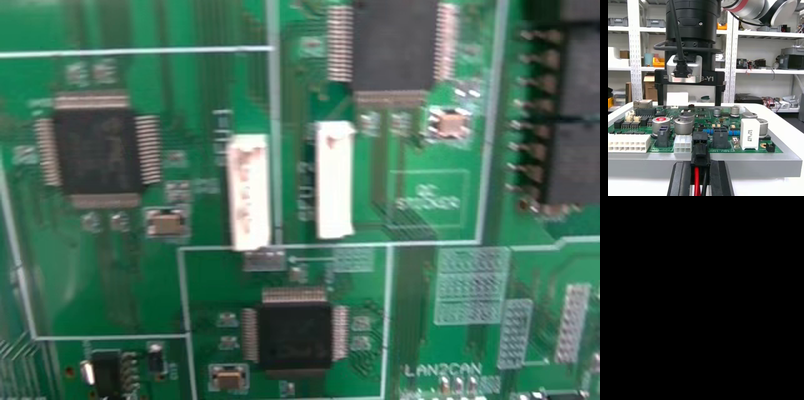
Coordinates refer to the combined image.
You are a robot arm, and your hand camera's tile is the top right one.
Query: How far is the white multi-pin connector at (629, 142) from me, looking through this camera?
Result: Around 139 mm.
Query: Can you tell how far the white block at (750, 133) is from the camera?
Result: Around 155 mm.
Query: Guess how far the surface at (740, 57) is from the lens.
Result: Around 2869 mm.
